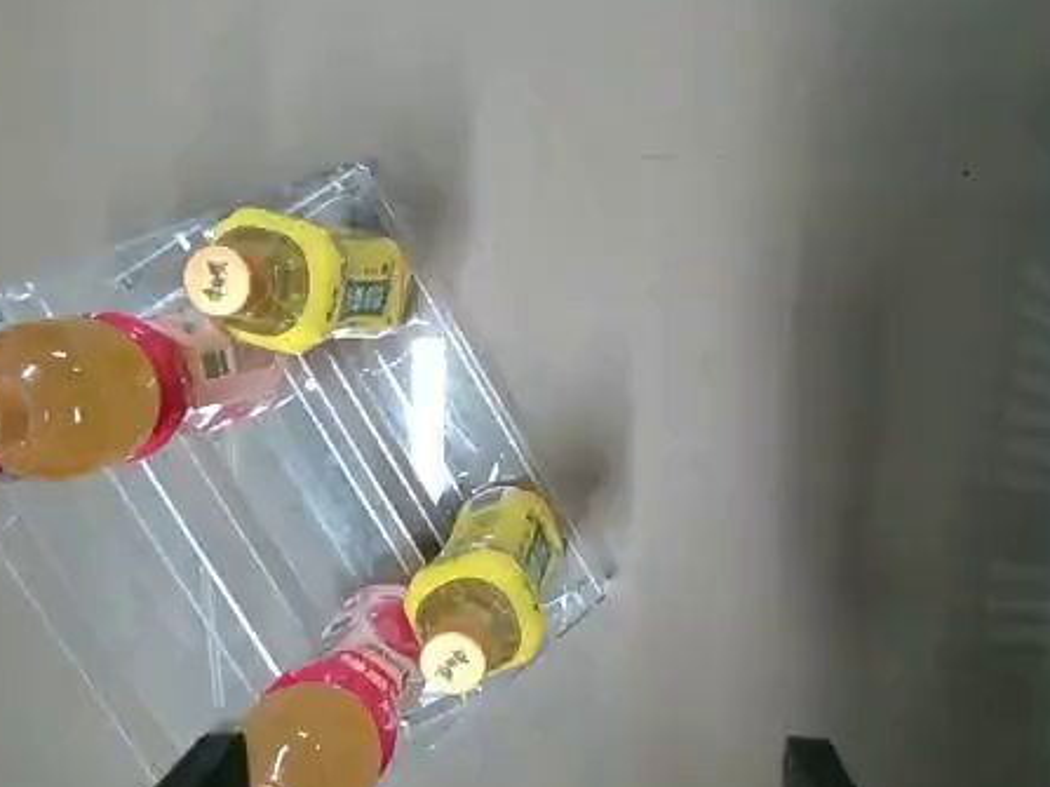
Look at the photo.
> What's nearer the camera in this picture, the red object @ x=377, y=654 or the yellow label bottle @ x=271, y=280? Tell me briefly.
Closer: the yellow label bottle
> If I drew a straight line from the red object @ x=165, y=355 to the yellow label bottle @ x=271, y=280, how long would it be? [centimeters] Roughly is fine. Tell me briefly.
6 centimeters or so.
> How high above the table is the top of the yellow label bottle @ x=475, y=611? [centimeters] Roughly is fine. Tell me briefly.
It reaches 22 centimeters.
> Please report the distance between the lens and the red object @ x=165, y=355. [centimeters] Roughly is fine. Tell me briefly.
The camera is 39 centimeters from the red object @ x=165, y=355.
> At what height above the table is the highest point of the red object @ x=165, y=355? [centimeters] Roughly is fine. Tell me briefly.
Its top is 21 centimeters up.
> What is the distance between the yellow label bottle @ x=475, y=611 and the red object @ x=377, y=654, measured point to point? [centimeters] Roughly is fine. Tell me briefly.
Approximately 7 centimeters.
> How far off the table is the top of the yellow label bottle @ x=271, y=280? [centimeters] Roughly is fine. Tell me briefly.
Its top is 22 centimeters up.
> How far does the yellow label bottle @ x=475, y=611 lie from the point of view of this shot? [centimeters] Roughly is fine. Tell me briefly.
42 centimeters from the camera.
